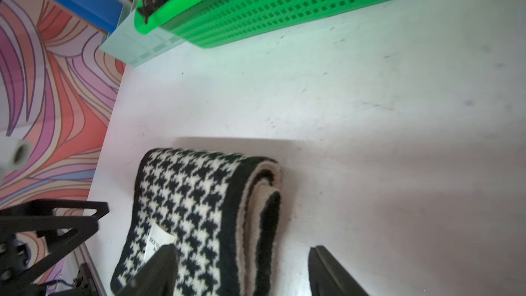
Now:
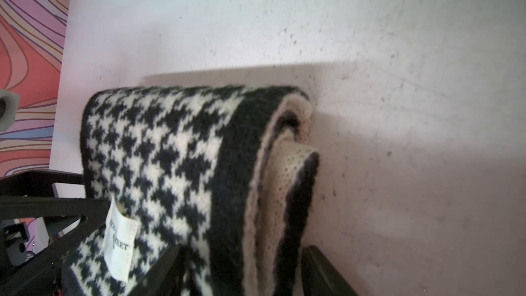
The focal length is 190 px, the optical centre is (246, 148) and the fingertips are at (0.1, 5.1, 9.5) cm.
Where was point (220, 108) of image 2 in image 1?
[228, 168]
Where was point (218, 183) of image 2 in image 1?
[225, 206]
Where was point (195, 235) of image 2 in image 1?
[211, 238]
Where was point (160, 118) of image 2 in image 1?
[194, 171]
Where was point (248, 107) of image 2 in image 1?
[240, 169]
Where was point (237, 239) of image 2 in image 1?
[236, 236]
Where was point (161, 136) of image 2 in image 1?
[195, 182]
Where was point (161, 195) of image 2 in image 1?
[192, 216]
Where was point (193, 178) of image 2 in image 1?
[212, 205]
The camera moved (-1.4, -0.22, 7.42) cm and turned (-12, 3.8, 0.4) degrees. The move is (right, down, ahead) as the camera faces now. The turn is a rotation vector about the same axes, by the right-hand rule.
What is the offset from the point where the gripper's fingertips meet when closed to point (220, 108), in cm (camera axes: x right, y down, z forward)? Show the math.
In image 1: (228, 168)
Lens distortion: small, but non-square pixels can throw off triangulation
Estimated depth: about 8.8 cm
Right of the camera: about -1.2 cm
Down from the camera: about -1.7 cm
Offset = (right, down, depth) - fingertips = (-1.2, -1.7, 8.8) - (0.1, 5.1, 9.5) = (-1.3, -6.8, -0.7) cm
Between the fingers? no
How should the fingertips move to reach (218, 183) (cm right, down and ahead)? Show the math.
In image 1: (225, 206)
Lens distortion: small, but non-square pixels can throw off triangulation
Estimated depth: about 7.9 cm
Right of the camera = (x - centre x) * depth / focal length = (218 - 246) * 7.9 / 190 = -1.2 cm
Down from the camera = (y - centre y) * depth / focal length = (183 - 148) * 7.9 / 190 = 1.5 cm
Offset = (right, down, depth) - fingertips = (-1.2, 1.5, 7.9) - (0.1, 5.1, 9.5) = (-1.3, -3.6, -1.6) cm
Between the fingers? no
